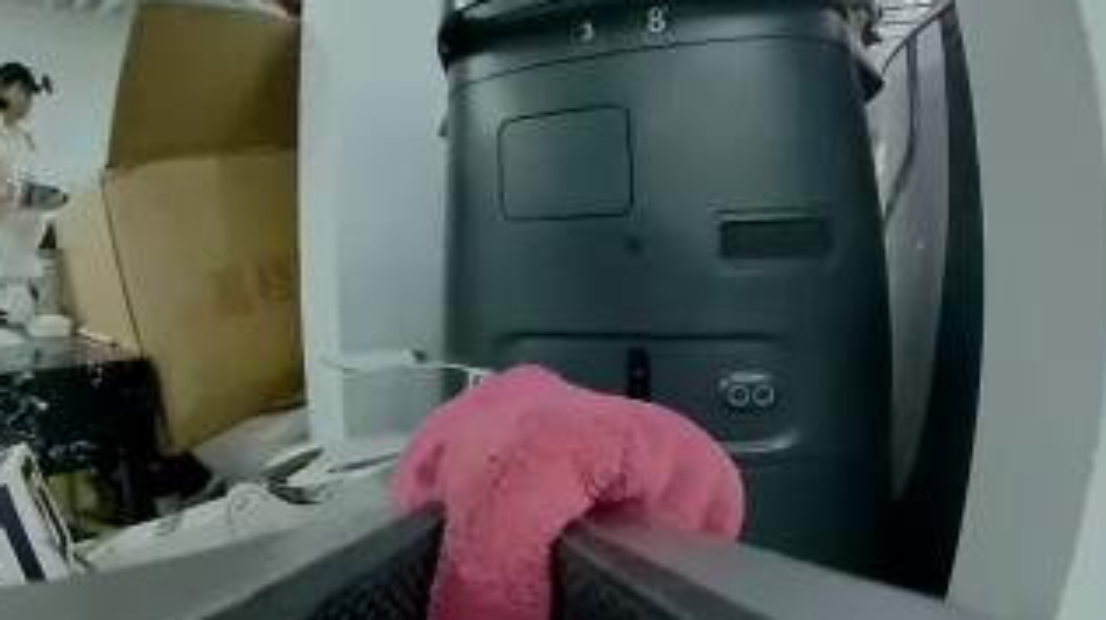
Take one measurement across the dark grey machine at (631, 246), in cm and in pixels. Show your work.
Real size ≈ 50.5 cm
Edge pixels: (445, 249), (882, 244)
Apparent size = sqrt((882 - 445)^2 + (249 - 244)^2) = 437 px
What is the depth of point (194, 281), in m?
0.796
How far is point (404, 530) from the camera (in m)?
0.095
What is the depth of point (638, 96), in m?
0.550
